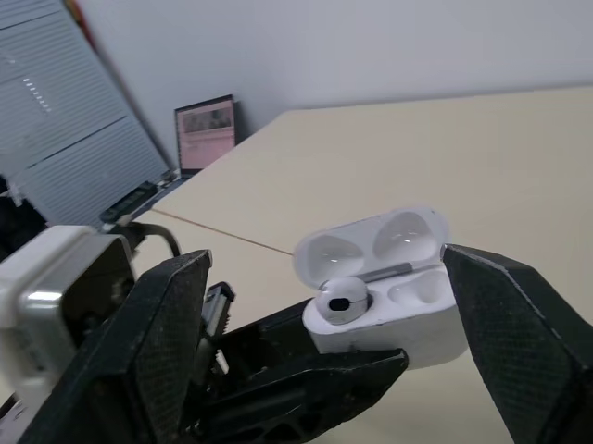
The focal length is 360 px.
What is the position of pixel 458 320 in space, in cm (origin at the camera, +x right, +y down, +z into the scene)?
(4.7, 2.8, 10.5)

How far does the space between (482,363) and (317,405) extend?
0.173 feet

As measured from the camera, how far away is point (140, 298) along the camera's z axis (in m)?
0.069

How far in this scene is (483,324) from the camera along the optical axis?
8.0cm

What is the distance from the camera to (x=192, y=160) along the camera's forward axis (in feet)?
3.601

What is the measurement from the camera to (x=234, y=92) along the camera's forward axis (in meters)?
0.931

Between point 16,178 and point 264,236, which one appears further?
point 16,178

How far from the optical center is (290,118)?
0.806 meters

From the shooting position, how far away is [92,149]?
127.1 centimetres

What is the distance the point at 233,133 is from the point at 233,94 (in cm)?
10.1

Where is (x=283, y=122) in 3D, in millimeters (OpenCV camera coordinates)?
(-33, -225, 800)

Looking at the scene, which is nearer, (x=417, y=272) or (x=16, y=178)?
(x=417, y=272)

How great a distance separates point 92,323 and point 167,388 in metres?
0.063

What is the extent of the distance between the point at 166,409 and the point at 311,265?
0.233 feet

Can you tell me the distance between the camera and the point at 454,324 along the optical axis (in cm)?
10.6

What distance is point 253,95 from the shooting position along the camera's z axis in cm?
89.7

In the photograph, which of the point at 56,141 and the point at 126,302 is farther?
the point at 56,141

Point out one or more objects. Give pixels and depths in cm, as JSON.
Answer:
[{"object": "case", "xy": [389, 295], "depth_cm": 11.5}]
